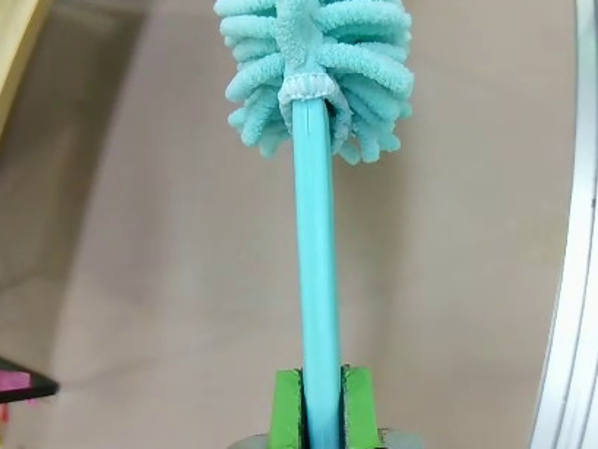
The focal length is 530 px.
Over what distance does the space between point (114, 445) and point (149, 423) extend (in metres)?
0.042

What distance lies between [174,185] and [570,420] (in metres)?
0.468

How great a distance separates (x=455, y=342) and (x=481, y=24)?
0.280 m

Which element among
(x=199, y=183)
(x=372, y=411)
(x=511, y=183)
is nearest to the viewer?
(x=372, y=411)

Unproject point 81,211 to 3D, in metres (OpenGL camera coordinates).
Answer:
(-0.200, 0.013, -0.461)

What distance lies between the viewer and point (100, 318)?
438 millimetres

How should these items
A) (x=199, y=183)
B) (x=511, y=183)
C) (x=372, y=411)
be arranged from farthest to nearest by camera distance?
(x=199, y=183) → (x=511, y=183) → (x=372, y=411)

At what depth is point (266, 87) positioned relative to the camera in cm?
16.1

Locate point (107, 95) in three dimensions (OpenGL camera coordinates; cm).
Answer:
(-18.4, 12.6, -48.2)

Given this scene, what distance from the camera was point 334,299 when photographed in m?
0.145

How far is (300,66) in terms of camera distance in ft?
0.485

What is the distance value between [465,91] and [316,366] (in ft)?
1.158

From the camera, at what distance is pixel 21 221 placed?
470 millimetres

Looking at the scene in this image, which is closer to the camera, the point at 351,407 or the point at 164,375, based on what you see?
the point at 351,407

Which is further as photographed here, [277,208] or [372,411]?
[277,208]

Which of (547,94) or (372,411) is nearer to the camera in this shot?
(372,411)

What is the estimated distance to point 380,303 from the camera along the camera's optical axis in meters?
0.407

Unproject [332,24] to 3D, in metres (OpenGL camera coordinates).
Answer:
(0.010, 0.059, -0.150)

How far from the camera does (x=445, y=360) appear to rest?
391mm

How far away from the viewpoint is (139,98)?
474 millimetres

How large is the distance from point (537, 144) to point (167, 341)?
0.351 meters

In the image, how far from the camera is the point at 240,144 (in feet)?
1.468

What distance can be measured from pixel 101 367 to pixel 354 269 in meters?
0.234
